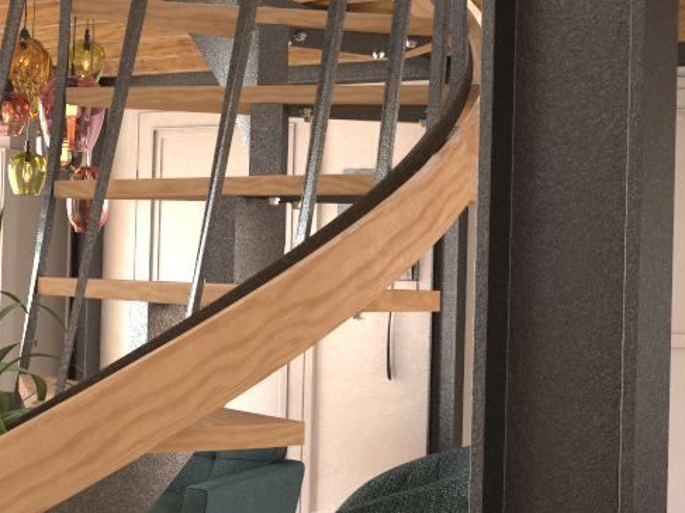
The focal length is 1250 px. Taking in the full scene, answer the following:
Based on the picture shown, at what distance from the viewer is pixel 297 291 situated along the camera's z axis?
6.87 ft

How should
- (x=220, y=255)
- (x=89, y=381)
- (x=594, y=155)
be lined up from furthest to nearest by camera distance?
1. (x=220, y=255)
2. (x=89, y=381)
3. (x=594, y=155)

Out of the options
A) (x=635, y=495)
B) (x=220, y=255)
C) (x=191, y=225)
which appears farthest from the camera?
(x=191, y=225)

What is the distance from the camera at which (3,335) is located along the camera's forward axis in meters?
6.78

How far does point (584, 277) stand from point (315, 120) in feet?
3.98

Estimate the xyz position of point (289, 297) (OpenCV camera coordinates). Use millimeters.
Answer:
(-90, 68, 2083)

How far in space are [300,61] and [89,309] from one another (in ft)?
6.65

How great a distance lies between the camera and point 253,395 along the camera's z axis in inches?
263

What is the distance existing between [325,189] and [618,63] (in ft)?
4.85

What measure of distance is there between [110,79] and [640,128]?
6.31m

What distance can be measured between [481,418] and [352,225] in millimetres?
1163

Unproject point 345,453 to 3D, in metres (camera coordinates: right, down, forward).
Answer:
(0.01, 1.02, 6.45)

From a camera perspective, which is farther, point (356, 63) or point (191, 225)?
point (191, 225)

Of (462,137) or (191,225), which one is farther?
(191,225)

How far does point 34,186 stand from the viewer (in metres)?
4.17

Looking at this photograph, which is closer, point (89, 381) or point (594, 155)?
point (594, 155)

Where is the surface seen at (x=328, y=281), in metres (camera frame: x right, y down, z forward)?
(-0.02, 0.04, 2.14)

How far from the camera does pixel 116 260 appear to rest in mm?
7111

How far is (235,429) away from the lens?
80.8 inches

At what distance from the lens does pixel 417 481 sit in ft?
11.4

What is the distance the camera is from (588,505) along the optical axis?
1.08 m

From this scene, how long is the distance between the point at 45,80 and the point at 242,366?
254 centimetres

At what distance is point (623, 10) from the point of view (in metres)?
1.07
